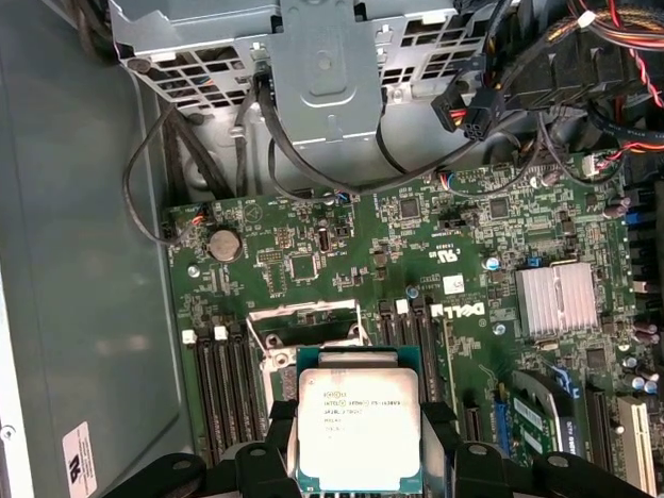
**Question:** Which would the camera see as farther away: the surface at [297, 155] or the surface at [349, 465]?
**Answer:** surface at [297, 155]

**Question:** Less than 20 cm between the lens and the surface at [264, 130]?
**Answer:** no

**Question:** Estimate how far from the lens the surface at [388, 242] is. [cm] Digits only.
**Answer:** 27.6

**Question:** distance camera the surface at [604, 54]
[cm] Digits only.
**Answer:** 19.7

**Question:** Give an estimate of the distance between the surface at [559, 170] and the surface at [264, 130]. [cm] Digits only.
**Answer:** 19.8

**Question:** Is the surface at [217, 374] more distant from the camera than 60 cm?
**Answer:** no

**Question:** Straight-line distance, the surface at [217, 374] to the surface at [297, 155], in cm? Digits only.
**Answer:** 15.4

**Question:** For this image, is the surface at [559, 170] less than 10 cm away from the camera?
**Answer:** no

